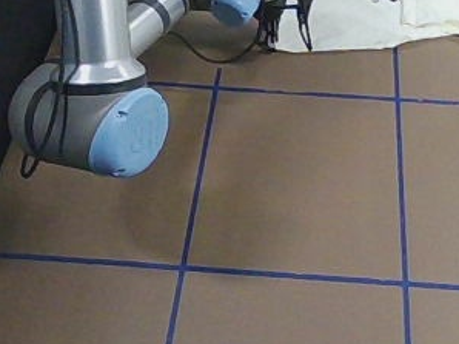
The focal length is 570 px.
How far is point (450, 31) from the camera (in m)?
1.341
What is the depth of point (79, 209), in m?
1.088
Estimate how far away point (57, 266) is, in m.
1.021
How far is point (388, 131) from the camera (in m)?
1.188
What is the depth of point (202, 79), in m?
1.265
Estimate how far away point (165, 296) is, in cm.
99.2
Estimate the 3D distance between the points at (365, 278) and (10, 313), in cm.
61.8
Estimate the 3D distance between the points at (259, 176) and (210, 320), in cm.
28.5
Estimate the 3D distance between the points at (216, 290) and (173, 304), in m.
0.077
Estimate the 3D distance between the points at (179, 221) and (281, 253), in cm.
20.3
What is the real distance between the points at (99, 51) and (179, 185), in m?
0.492
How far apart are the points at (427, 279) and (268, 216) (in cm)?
30.8
